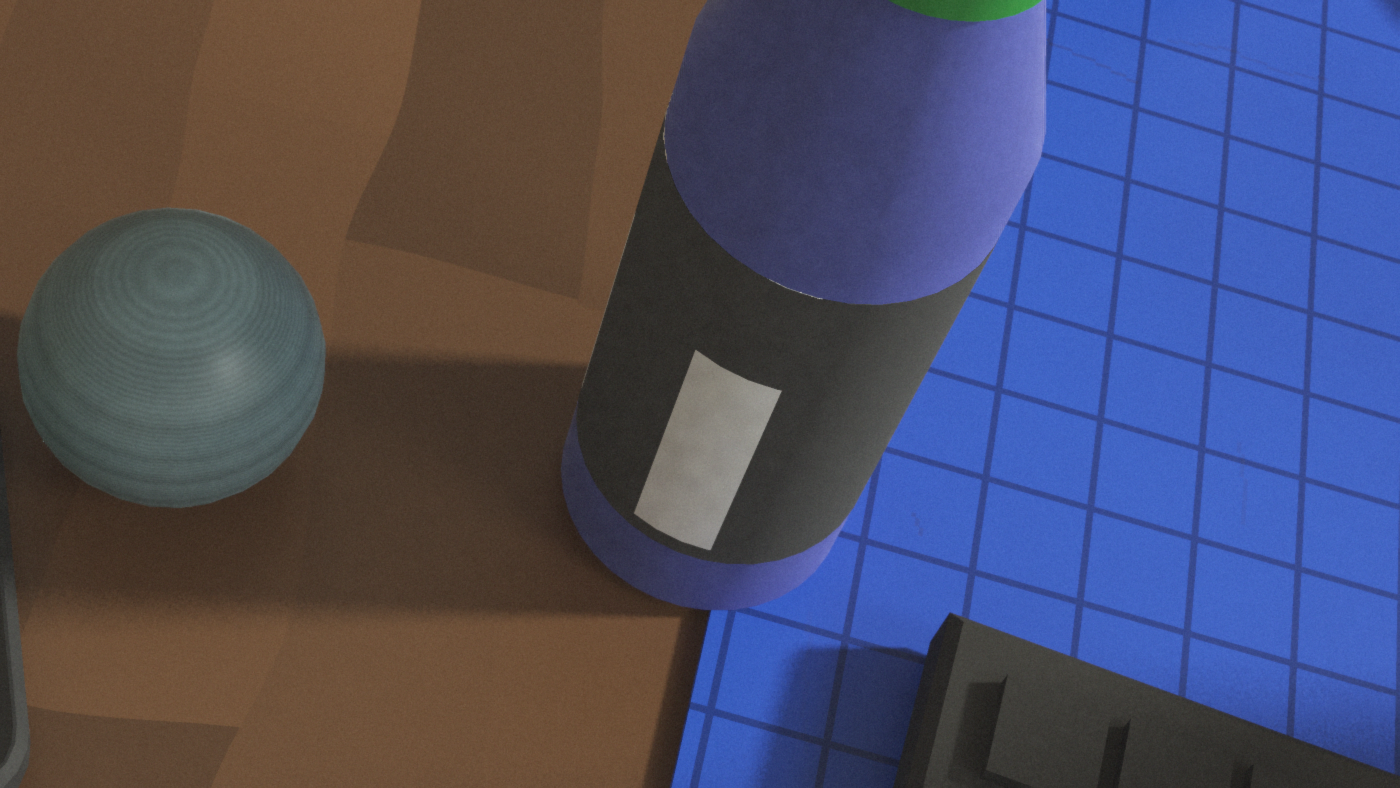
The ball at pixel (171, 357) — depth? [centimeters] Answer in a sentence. Relative to the camera, the ball at pixel (171, 357) sits at a depth of 29.5 centimetres.
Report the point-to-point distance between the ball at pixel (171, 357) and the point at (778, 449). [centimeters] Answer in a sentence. distance from the ball at pixel (171, 357) to the point at (778, 449) is roughly 8.2 centimetres
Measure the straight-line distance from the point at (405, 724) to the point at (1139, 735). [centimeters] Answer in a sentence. The real-world distance between the point at (405, 724) and the point at (1139, 735) is approximately 10.6 centimetres.
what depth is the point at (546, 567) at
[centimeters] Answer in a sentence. The scene depth at the point at (546, 567) is 33.5 centimetres.
